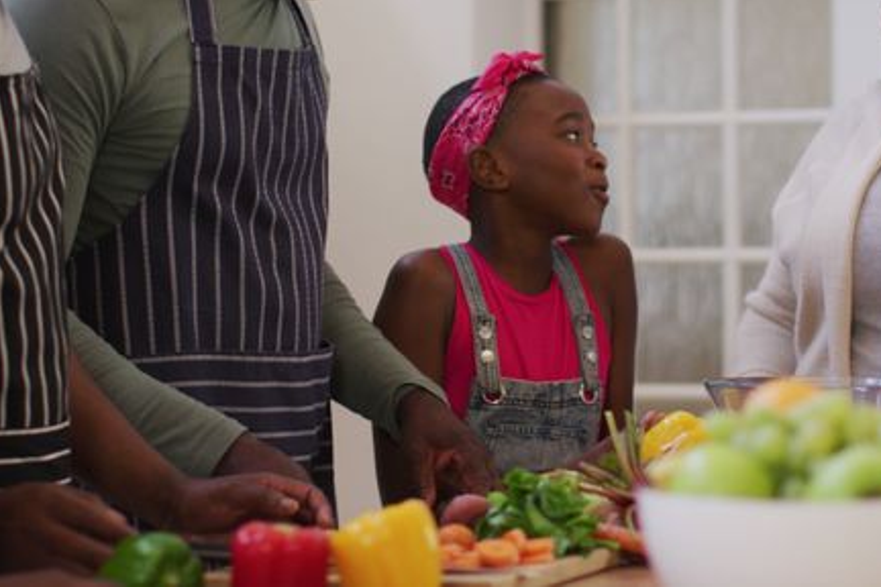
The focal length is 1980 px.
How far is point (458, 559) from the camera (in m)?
1.703
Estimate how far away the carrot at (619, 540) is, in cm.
184.6
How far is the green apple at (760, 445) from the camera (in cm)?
117.1
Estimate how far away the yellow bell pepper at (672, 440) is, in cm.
215.5
